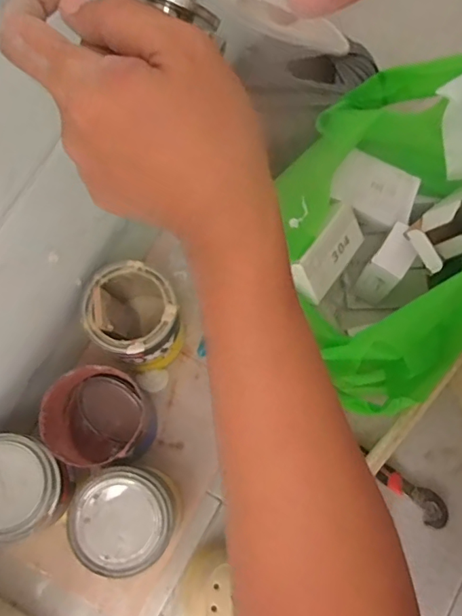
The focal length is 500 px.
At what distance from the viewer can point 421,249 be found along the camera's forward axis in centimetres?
52.5

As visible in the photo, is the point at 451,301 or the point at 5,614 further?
the point at 5,614

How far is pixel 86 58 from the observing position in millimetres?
214

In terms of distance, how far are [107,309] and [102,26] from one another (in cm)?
36.9

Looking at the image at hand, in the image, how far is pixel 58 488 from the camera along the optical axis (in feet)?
1.661

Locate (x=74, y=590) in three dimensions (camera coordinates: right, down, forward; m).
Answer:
(-0.190, 0.343, 0.582)

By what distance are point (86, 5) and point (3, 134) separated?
0.149 metres

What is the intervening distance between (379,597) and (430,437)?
0.459 m

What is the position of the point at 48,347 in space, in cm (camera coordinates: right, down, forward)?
(-20.2, 4.5, 55.6)

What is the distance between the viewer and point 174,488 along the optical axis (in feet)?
1.984

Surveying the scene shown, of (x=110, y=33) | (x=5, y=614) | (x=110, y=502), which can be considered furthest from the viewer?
(x=5, y=614)

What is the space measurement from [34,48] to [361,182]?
428 mm

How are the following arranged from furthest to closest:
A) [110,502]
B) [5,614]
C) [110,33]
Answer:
[5,614]
[110,502]
[110,33]

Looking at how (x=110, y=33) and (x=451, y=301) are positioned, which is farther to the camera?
(x=451, y=301)

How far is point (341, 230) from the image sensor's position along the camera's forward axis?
1.842ft

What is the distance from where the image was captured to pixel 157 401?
0.645 meters

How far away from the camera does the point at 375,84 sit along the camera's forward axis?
0.597m

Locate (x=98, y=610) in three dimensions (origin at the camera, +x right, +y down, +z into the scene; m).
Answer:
(-0.159, 0.366, 0.577)

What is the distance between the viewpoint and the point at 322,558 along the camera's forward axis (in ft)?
0.725

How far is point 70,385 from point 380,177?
1.369ft

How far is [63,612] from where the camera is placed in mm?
577

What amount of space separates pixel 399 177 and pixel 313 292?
0.602ft
